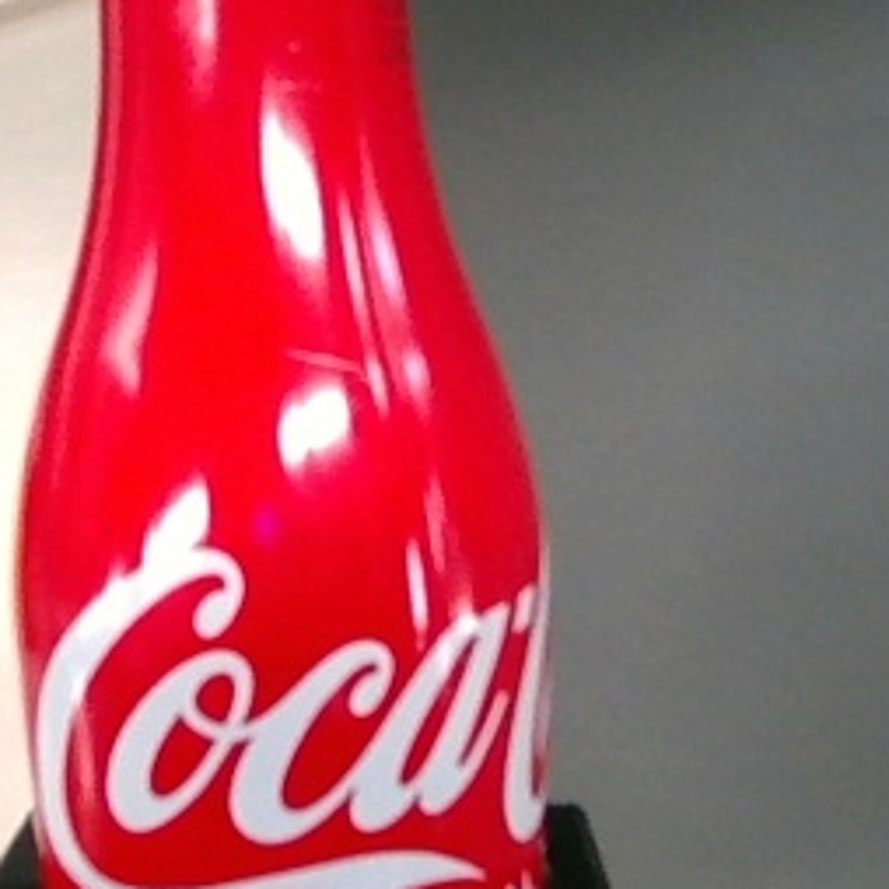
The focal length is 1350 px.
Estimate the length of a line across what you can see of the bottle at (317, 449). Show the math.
Real size ≈ 4.2 cm
Edge pixels: (29, 449), (526, 449)
Apparent size = 526 - 29 = 497 px
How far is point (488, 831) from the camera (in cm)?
11.4
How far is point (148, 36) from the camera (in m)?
0.106
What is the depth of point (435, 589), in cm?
10.6
